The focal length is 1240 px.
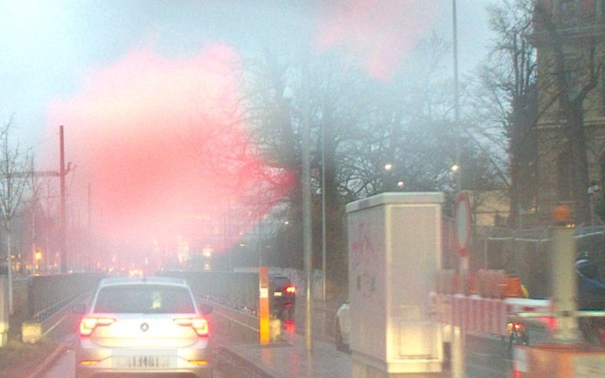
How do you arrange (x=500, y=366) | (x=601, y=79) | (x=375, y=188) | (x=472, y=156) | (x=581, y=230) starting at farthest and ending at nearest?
1. (x=375, y=188)
2. (x=472, y=156)
3. (x=500, y=366)
4. (x=581, y=230)
5. (x=601, y=79)

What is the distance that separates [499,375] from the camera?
34.4 ft

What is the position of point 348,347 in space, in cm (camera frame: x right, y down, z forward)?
(48, 158, 1296)

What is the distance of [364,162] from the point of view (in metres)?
13.0

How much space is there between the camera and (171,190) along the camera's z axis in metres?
14.3

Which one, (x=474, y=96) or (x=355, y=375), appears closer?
(x=474, y=96)

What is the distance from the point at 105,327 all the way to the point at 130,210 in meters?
1.31

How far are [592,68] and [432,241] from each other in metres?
8.38

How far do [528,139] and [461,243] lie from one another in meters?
1.25

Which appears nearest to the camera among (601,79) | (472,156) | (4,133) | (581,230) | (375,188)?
(601,79)

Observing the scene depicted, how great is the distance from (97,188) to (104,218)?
1.15 feet

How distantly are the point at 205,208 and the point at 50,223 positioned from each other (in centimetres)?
4503

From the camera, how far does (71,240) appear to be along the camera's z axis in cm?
1416

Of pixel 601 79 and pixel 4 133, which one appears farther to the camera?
pixel 4 133

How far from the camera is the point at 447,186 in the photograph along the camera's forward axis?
35.8ft

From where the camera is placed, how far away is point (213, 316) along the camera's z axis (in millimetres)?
14287

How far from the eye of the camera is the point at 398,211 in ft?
42.5

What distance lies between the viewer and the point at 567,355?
7917mm

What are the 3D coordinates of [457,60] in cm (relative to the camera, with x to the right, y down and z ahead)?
(136, -108, 1126)

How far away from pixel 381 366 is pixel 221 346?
1.91 meters

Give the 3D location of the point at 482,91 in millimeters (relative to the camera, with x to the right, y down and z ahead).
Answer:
(1593, -820, 11270)

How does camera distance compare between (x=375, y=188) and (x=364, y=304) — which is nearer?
(x=375, y=188)

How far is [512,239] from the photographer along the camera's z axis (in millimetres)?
10134
